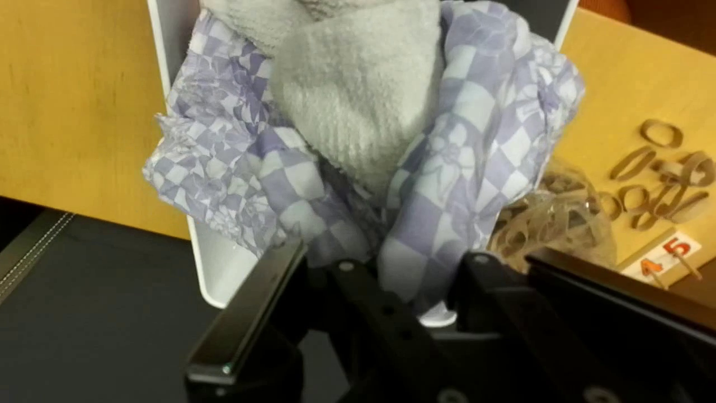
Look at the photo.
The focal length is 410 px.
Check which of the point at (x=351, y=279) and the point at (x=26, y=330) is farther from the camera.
The point at (x=26, y=330), by depth.

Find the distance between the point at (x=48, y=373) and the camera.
Its depth is about 47.6cm.

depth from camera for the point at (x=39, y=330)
50.7cm or so.

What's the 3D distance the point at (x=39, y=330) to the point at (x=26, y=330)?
The distance is about 1.4cm.

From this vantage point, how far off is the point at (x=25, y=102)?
That's 50.0cm.

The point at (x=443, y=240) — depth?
Roughly 12.7cm.

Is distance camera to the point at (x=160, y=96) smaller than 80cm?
Yes

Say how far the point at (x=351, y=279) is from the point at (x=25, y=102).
57.8cm

